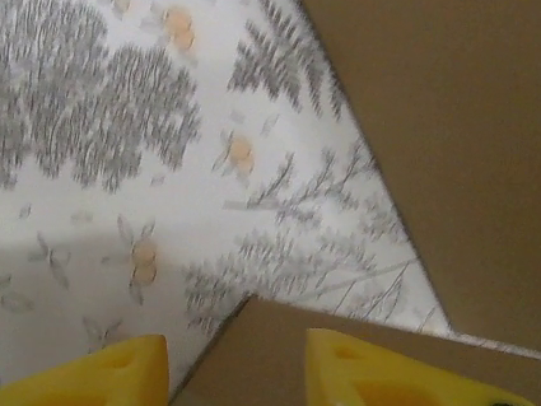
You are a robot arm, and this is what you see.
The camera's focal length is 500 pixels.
Question: Is the spot at pixel (531, 335) nearer the camera than the spot at pixel (523, 217) is? Return a boolean.
Answer: False

Question: How far is the spot at pixel (349, 395) to the spot at pixel (531, 335) in inches? Round it.
Answer: 9 inches

Question: Relative to the camera, is the spot at pixel (312, 195) farther off than the spot at pixel (154, 252)? Return a boolean.
Answer: True

